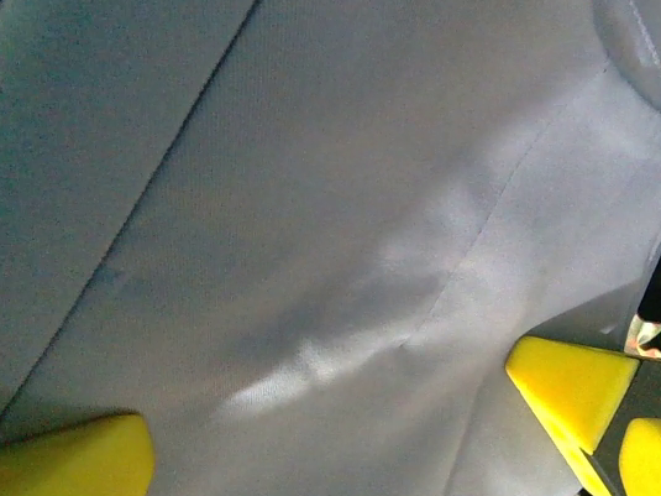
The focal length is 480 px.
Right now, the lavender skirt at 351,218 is 1.9 in from the gripper tips.
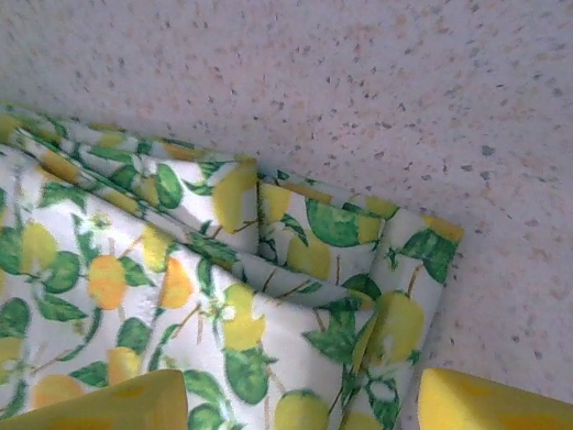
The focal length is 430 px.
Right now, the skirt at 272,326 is 1.5 in from the gripper tips.
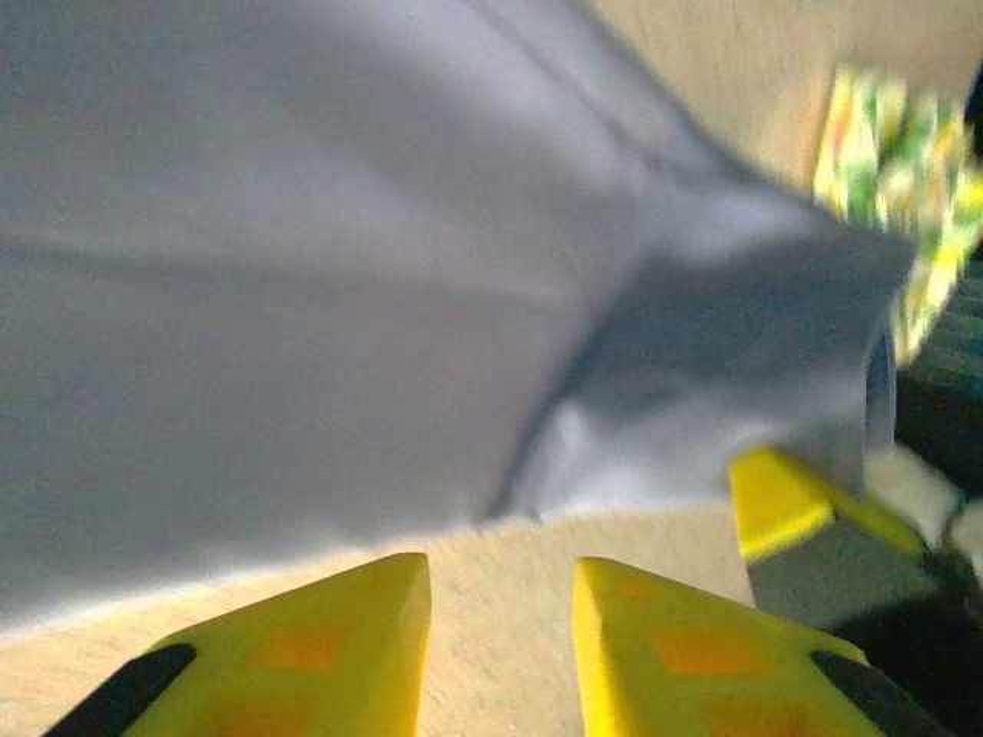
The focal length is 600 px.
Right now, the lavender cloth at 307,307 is 5.3 in from the gripper tips.
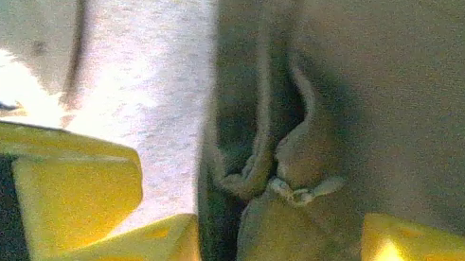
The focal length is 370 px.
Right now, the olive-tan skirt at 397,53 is 2.8 in from the gripper tips.
